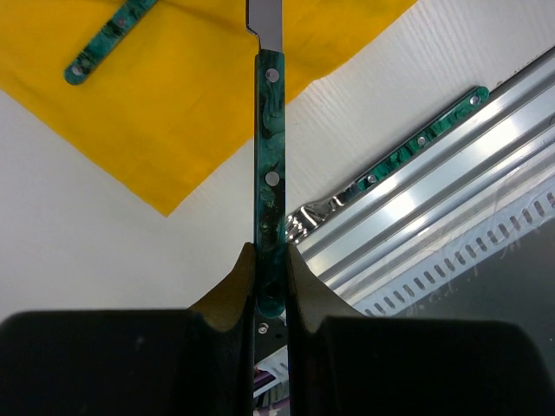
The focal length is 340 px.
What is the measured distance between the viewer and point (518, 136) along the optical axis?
0.266m

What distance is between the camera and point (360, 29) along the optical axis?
0.228 metres

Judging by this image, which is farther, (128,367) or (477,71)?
(477,71)

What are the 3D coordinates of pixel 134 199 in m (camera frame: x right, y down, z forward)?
(-0.118, -0.008, 0.279)

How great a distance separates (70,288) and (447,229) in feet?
1.141

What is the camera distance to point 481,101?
0.248 meters

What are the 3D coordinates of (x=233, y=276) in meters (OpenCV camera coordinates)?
(-0.014, 0.021, 0.105)

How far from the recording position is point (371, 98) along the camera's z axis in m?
0.251

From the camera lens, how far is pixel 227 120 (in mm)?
249

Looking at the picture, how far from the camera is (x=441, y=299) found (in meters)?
0.330

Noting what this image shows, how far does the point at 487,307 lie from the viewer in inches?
13.21

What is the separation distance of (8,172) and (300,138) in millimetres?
231

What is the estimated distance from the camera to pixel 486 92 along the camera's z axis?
0.245m

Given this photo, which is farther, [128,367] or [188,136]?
[188,136]

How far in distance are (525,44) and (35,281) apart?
0.445m

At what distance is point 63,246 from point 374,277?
0.921 ft

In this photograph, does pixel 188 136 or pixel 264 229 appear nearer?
pixel 264 229

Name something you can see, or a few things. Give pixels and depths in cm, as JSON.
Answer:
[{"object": "knife", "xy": [269, 156], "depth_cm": 14.2}, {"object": "white tabletop", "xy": [86, 243], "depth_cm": 29.6}, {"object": "yellow cloth", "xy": [156, 113], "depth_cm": 24.5}]
